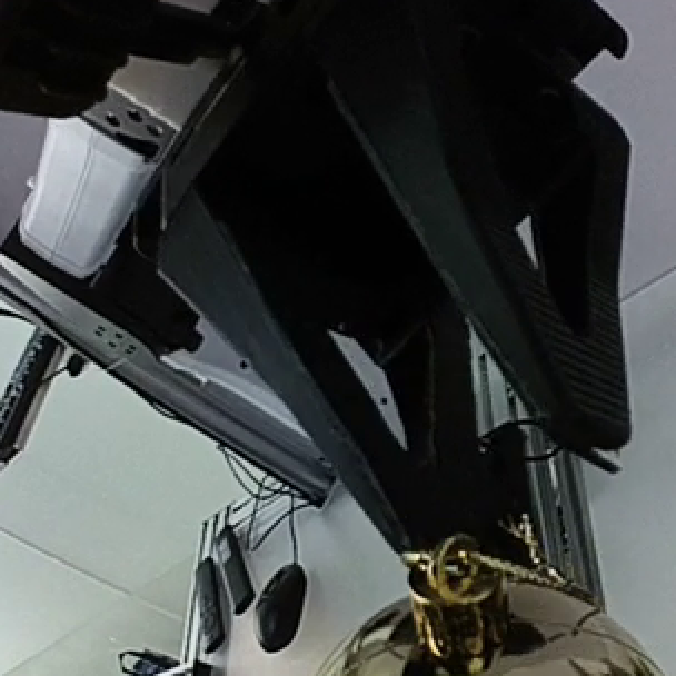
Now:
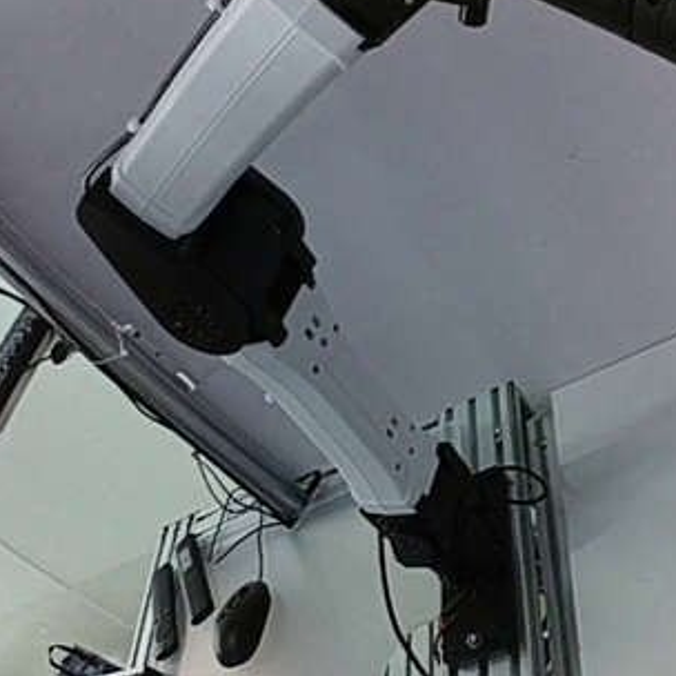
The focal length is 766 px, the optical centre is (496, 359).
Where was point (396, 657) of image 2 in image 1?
hidden
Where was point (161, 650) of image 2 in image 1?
[209, 643]
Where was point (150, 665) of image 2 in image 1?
[200, 659]
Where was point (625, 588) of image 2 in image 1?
[645, 531]
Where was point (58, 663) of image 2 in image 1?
[130, 669]
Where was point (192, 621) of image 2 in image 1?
[235, 611]
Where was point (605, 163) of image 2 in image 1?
hidden
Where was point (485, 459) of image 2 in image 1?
[499, 415]
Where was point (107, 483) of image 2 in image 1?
[151, 486]
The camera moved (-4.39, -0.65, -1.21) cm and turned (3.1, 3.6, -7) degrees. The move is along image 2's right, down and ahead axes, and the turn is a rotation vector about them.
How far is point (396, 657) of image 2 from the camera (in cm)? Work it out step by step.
In image 1: hidden, so can't triangulate
Depth by eye ≈ 66.9 cm
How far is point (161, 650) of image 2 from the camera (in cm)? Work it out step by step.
In image 1: (209, 643)
Lens distortion: too large to triangulate
Depth by eye ≈ 84.7 cm
